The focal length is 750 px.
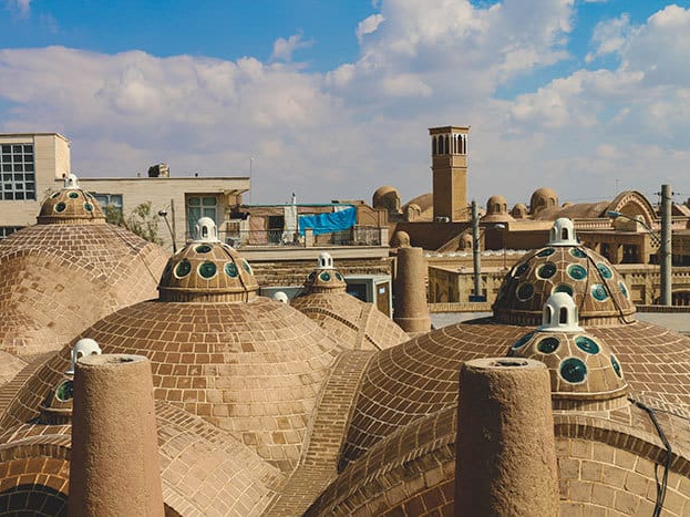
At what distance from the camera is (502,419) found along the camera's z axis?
5.39 meters

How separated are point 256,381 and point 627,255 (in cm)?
3338

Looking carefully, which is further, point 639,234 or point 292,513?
point 639,234

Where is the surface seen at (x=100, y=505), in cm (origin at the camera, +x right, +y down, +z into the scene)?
(-212, 214, 648)

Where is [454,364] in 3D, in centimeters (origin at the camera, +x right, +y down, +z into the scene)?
(150, 145, 1033)

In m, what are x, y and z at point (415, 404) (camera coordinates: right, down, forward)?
(0.93, 1.92, 9.91)

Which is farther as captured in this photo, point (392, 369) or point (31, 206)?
point (31, 206)

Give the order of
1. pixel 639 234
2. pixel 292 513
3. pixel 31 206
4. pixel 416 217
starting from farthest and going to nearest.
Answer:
pixel 416 217 → pixel 639 234 → pixel 31 206 → pixel 292 513

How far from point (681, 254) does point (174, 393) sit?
34.6 meters

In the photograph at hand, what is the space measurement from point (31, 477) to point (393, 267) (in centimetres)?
2840

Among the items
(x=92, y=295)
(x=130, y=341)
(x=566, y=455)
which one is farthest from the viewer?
(x=92, y=295)

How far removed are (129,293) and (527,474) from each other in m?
13.0

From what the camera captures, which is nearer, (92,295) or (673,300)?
(92,295)

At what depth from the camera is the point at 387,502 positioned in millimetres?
6991

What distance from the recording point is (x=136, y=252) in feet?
58.1

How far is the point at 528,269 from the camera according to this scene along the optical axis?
439 inches

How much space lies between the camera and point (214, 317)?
36.4 ft

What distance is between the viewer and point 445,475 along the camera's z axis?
678cm

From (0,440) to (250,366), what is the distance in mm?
3340

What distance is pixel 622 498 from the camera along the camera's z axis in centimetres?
655

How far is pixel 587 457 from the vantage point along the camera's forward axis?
6.71 meters

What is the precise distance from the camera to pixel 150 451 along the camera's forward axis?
6.77 m

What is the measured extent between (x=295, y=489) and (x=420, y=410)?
1.88 meters
